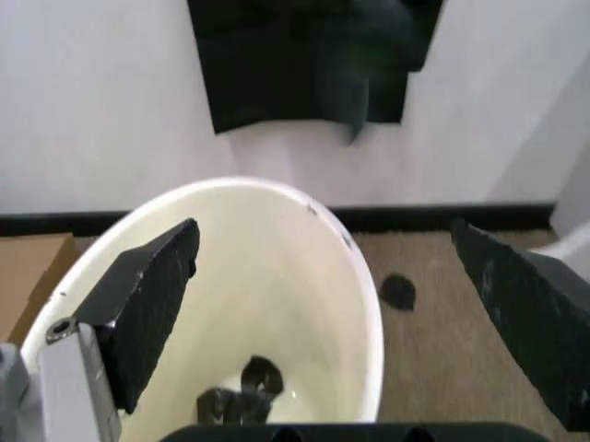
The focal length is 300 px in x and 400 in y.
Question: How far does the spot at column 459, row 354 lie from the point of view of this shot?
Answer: Looking through the camera, the spot at column 459, row 354 is about 464 millimetres away.

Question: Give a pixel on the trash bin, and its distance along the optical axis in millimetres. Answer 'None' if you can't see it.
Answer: column 305, row 277, 339 millimetres

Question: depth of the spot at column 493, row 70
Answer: The spot at column 493, row 70 lies at roughly 463 millimetres from the camera.

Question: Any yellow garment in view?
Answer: no

